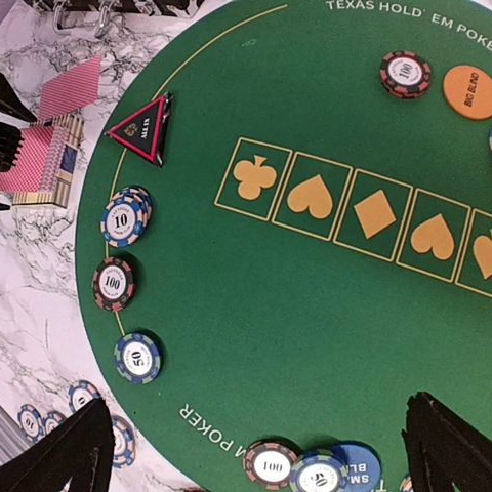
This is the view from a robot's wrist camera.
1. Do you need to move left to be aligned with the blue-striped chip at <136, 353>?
Yes
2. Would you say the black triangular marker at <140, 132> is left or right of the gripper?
left
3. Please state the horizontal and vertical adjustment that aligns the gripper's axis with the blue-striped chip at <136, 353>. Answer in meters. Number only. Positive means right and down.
-0.09, 0.10
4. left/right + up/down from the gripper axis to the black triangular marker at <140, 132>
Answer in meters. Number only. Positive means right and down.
-0.10, -0.05
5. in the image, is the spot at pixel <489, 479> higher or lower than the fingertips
Lower
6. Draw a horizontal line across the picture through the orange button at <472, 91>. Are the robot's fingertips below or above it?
Below
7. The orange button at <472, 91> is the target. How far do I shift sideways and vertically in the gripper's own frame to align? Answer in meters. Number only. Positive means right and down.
0.17, -0.10
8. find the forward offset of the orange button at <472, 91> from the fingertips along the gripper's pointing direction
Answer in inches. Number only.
8
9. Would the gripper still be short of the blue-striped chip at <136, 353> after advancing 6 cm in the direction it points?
Yes
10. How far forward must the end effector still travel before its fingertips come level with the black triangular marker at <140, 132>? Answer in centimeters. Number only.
22
